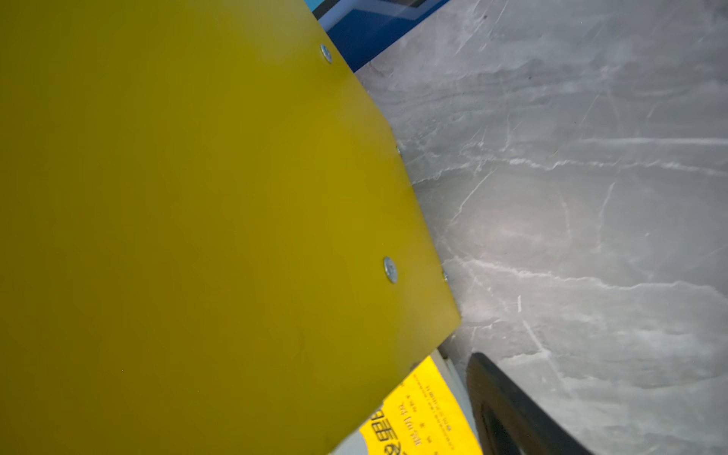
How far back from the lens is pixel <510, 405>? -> The depth is 6.8 centimetres.
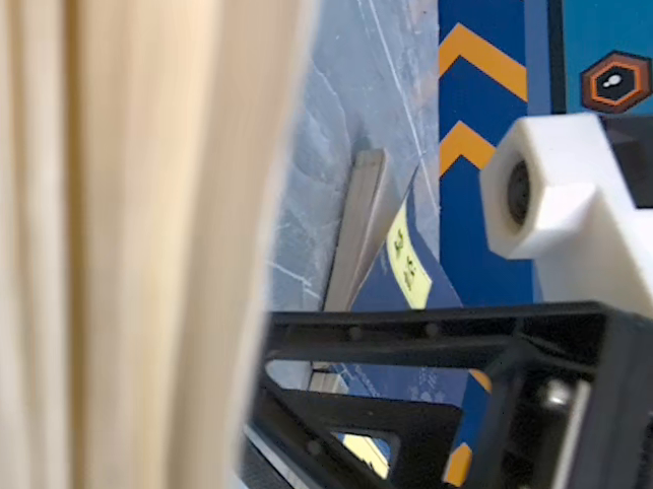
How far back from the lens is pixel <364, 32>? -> The depth is 44.5 centimetres.
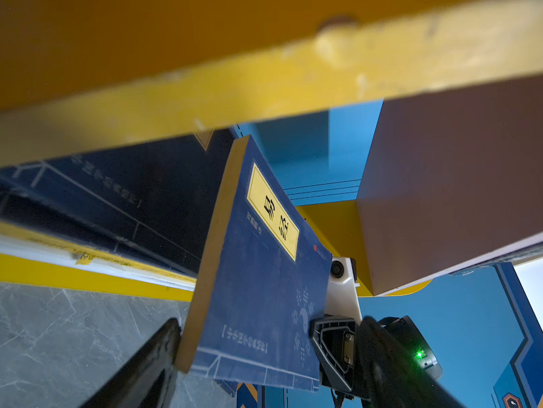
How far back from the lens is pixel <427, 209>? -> The depth is 20.5 centimetres.
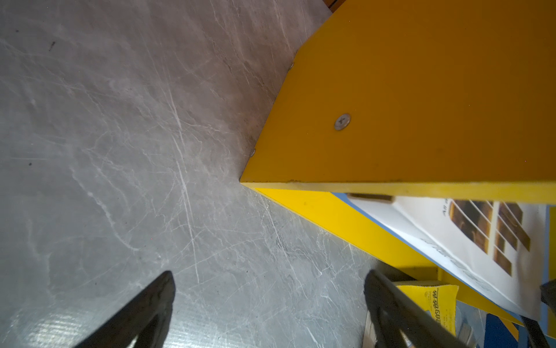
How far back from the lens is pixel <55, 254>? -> The depth is 15.4 centimetres.
